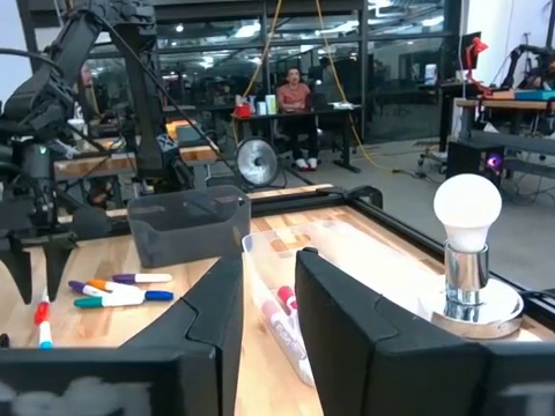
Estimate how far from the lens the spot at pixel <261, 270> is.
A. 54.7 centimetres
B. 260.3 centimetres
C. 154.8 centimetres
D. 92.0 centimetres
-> A
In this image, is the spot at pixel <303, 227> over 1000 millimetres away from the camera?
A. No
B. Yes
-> A
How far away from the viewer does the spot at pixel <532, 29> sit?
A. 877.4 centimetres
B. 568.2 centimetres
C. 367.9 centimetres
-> C
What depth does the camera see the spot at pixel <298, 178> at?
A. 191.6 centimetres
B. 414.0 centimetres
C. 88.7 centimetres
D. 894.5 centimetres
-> B
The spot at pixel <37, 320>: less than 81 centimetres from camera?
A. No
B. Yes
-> B
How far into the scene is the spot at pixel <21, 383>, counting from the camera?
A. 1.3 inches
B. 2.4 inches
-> A
